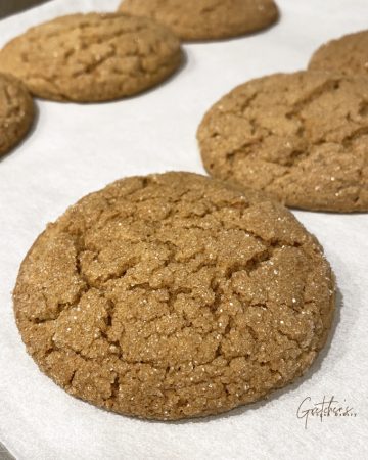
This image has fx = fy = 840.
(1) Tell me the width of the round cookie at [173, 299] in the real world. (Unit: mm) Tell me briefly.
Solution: The round cookie at [173, 299] is roughly 88 millimetres across.
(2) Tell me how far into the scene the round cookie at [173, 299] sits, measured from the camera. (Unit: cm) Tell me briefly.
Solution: The round cookie at [173, 299] sits 23.1 centimetres from the camera.
